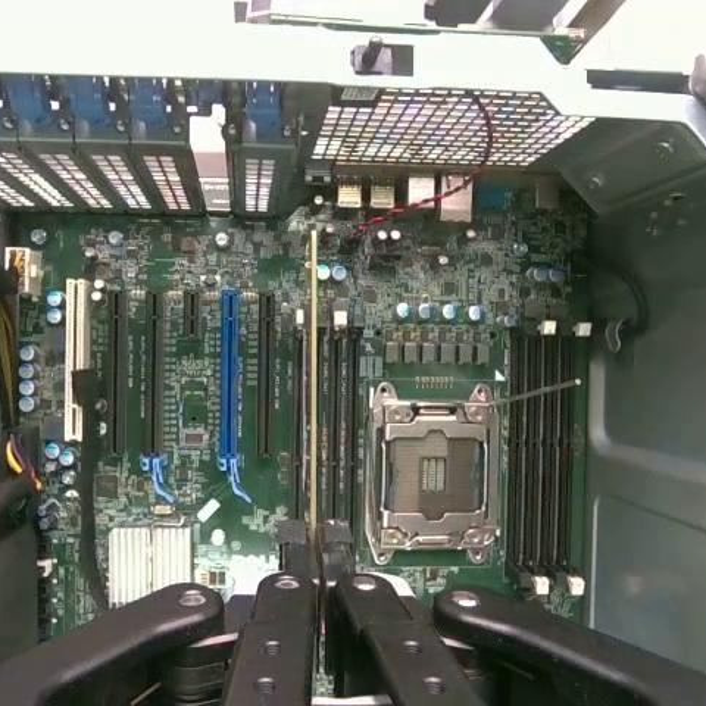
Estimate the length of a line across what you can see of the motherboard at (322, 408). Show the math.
Real size ≈ 31.7 cm
Opposite edges: (24, 419), (584, 399)
Apparent size = √((584 - 24)² + (419 - 399)²) = 560 px
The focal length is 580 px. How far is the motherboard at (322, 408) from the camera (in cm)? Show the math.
Distance from the camera = focal length × real size / apparent size = 580 × 31.7 / 560 = 32.8 cm
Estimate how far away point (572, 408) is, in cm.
32.9
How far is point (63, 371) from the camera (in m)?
0.32
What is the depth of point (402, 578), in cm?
32.6
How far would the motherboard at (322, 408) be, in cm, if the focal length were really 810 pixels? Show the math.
Distance from the camera = focal length × real size / apparent size = 810 × 31.7 / 560 = 45.9 cm
